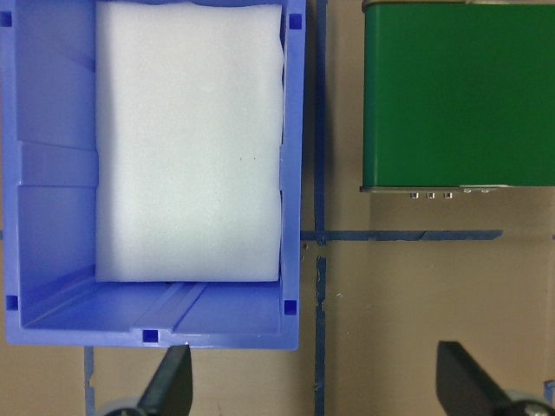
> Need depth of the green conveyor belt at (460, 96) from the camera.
About 32.3 centimeters.
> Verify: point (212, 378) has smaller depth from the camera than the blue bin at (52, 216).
No.
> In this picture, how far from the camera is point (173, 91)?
About 36.3 centimeters.
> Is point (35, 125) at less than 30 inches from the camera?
Yes.
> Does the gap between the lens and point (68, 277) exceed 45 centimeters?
No.
